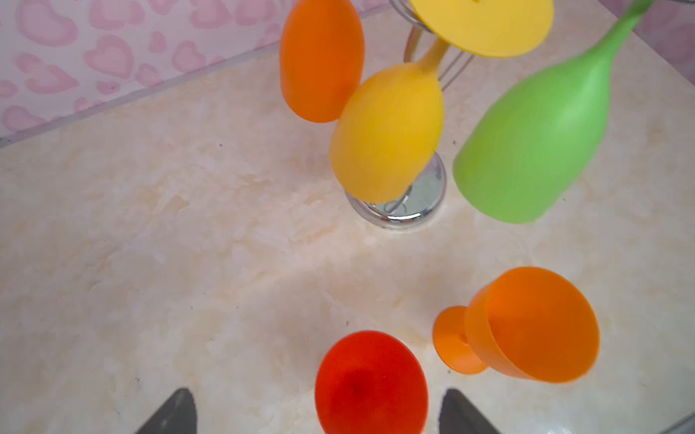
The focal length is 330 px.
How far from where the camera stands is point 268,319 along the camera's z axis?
42.4cm

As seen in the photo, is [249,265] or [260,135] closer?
[249,265]

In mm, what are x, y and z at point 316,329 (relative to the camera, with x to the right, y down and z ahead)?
(-42, 133, 423)

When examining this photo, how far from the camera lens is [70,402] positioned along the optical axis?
371 millimetres

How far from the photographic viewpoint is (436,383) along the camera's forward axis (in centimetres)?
40.8

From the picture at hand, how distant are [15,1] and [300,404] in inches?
24.31

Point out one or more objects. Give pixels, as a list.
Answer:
- green wine glass (537, 141)
- red glass (371, 395)

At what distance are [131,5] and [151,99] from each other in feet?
0.439

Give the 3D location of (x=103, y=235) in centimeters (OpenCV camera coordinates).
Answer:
(-35.7, 2.6, 45.5)

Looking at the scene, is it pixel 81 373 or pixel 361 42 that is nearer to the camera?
pixel 361 42

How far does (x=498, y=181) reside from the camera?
0.837 ft

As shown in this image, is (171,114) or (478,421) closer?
(478,421)

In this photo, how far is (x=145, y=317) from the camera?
0.415 m

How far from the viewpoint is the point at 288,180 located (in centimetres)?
50.4

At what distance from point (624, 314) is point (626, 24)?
1.246 feet

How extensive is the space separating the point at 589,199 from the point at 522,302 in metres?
0.280

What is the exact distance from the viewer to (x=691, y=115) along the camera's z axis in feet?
1.916

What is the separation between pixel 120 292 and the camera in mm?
425
